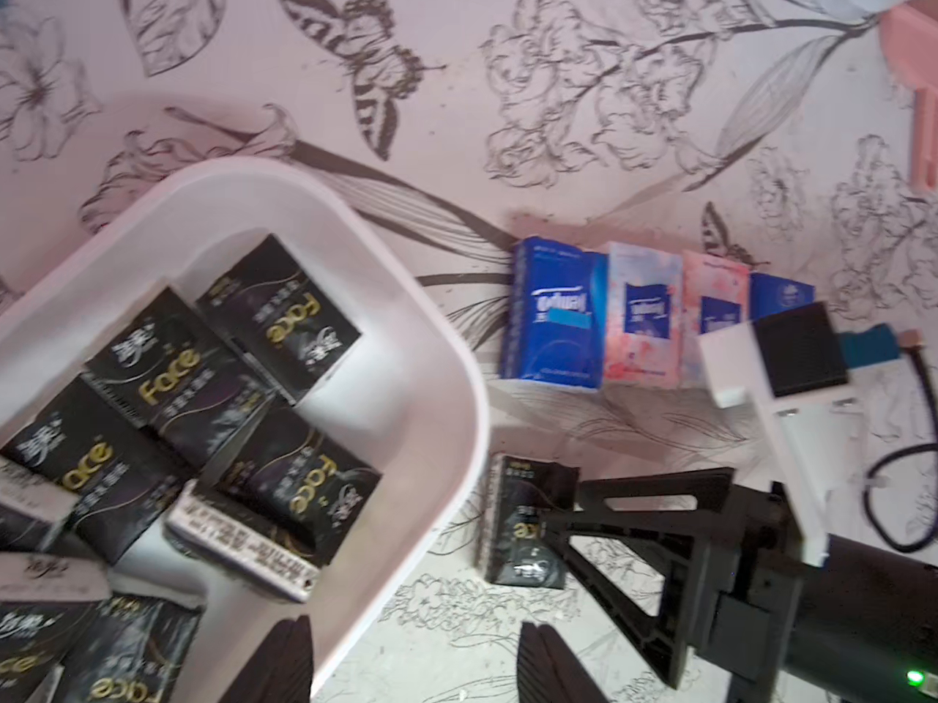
Prompt: Judging by the image, how wide do you think the blue packet at (561, 274) is, in cm? Round it.
Response: Roughly 5 centimeters

